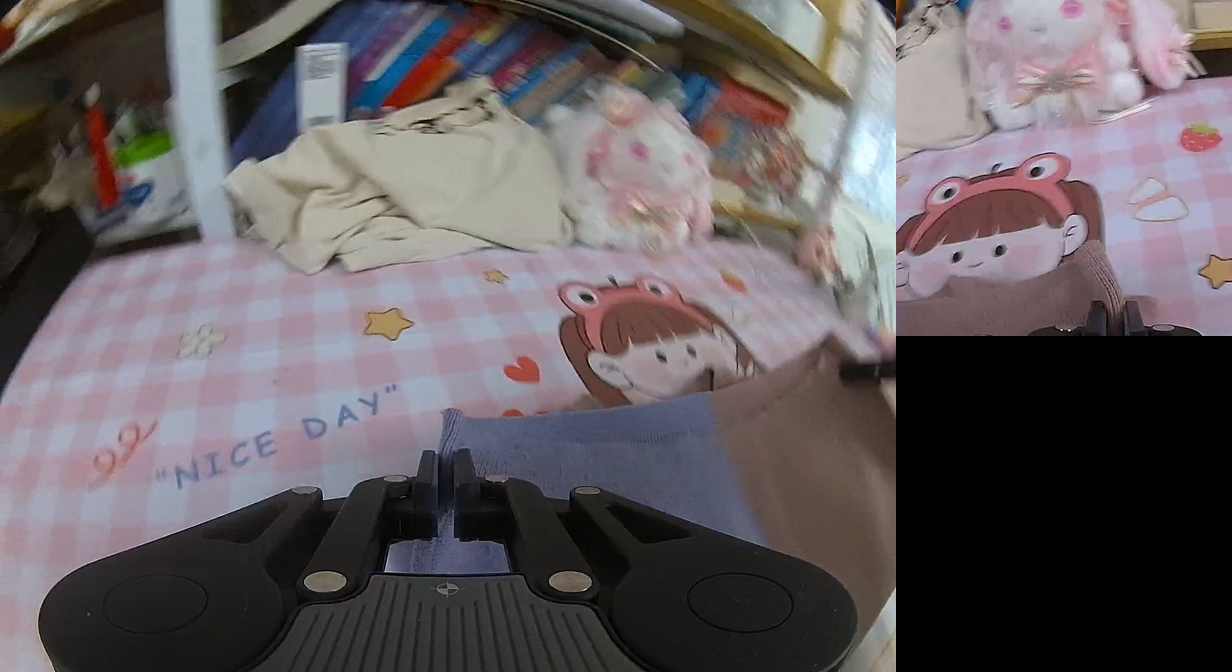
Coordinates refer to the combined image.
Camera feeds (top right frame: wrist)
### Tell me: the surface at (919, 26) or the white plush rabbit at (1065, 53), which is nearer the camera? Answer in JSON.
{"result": "white plush rabbit at (1065, 53)"}

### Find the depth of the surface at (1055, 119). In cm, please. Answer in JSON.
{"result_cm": 37.3}

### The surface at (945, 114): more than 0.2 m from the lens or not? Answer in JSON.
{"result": true}

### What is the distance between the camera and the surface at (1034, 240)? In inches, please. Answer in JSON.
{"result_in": 10.9}

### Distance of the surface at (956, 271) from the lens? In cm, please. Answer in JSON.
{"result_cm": 27.1}

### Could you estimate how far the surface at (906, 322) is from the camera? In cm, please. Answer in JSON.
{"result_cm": 20.9}

